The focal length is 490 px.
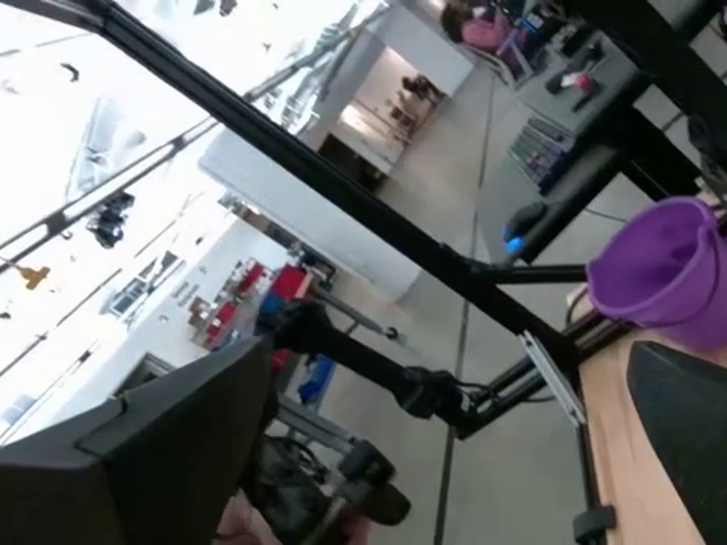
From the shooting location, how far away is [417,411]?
2.874 ft

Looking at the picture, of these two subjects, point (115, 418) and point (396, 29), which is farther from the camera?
point (396, 29)

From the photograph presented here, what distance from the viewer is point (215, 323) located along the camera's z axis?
5082 mm

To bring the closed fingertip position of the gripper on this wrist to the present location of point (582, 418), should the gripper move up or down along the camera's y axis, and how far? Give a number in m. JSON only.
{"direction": "down", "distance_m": 0.187}

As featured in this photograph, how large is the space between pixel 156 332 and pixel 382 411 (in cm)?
255.8

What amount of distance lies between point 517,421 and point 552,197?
1509 mm

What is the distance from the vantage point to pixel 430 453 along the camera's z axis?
107.50 inches

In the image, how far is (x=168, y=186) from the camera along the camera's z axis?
5045mm

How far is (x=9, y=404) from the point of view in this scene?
4.605 meters

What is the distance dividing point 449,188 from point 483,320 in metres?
1.894

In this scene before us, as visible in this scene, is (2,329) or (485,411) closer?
(485,411)

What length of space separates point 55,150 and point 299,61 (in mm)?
2332

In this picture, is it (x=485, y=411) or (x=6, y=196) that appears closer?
(x=485, y=411)

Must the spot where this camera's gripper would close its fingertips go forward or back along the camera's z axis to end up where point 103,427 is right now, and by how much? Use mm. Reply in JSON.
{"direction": "back", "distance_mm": 39}

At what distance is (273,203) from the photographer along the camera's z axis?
4505mm

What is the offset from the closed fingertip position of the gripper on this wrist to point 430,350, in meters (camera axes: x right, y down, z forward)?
(0.473, 0.545, 3.433)

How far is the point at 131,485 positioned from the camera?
65 mm

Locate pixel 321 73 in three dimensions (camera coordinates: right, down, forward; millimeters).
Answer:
(-421, -2071, 5197)

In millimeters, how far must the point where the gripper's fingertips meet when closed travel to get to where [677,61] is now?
543

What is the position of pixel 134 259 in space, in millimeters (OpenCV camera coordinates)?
(-2222, -124, 5014)

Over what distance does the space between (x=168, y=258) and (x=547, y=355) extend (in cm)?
488.1

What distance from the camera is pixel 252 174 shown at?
445.4 centimetres

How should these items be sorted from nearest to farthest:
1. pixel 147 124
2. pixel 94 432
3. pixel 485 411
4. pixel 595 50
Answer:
pixel 94 432
pixel 485 411
pixel 595 50
pixel 147 124

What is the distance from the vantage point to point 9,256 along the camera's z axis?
2609mm

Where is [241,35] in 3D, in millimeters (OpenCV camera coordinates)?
(-1043, -2051, 4374)

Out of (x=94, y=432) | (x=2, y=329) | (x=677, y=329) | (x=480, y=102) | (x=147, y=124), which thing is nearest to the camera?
(x=94, y=432)

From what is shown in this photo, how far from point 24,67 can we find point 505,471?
340.8cm
